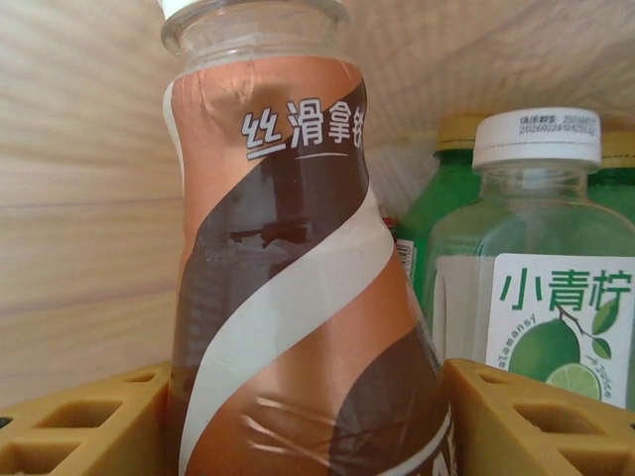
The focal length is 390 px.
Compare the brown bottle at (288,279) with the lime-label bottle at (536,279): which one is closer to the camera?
The brown bottle is closest.

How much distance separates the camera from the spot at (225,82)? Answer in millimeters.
Its depth is about 67 mm.

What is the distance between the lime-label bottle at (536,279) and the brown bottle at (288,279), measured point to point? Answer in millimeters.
Around 96 mm.

